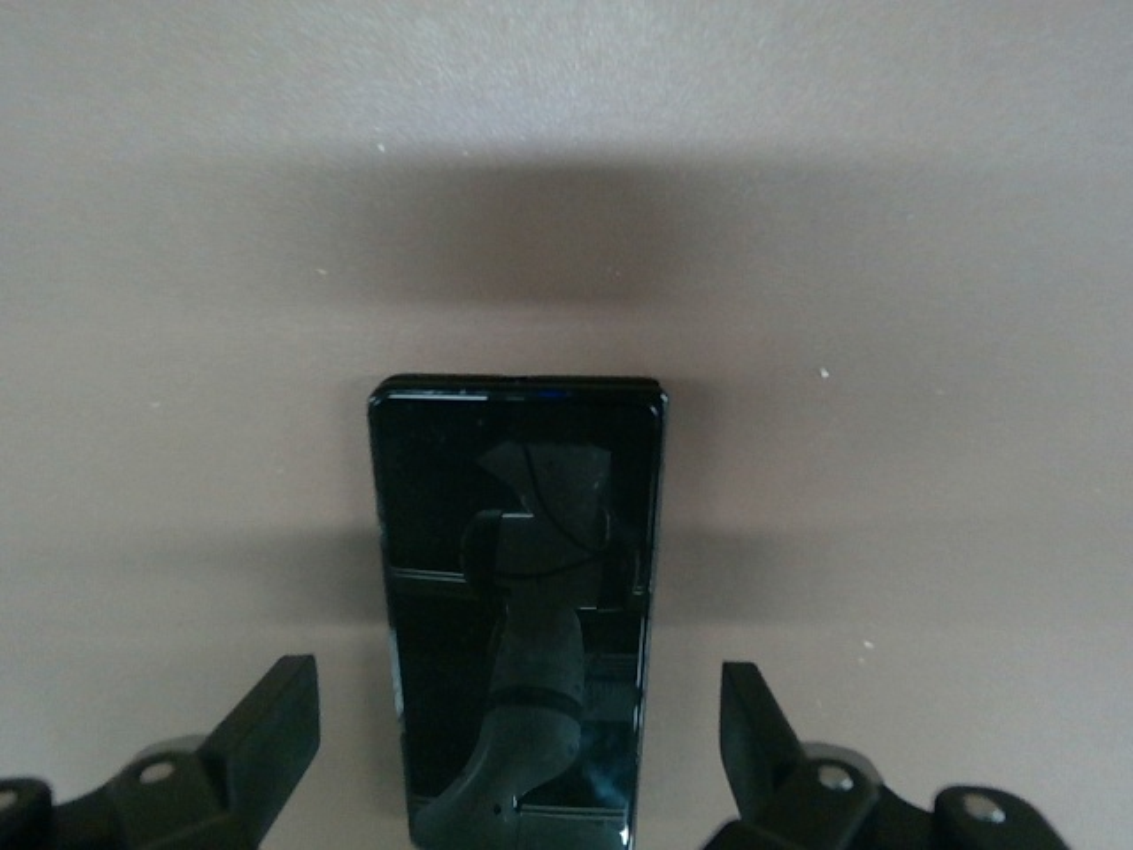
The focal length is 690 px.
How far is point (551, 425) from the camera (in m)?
0.162
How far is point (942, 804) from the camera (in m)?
0.097
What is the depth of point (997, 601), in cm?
19.5
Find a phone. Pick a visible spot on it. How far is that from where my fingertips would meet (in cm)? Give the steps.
Where the fingertips would meet: at (525, 677), depth ≈ 16.4 cm
Phone: at (521, 482), depth ≈ 16.7 cm
Forward = object depth − fingertip depth = 16.7 − 16.4 = 0.3 cm
Right of the fingertips ≈ -0.1 cm
Down from the fingertips ≈ -4.6 cm
Total distance = √(forward² + right² + down²) = √(0.3² + (-0.1)² + (-4.6)²) = 4.6 cm
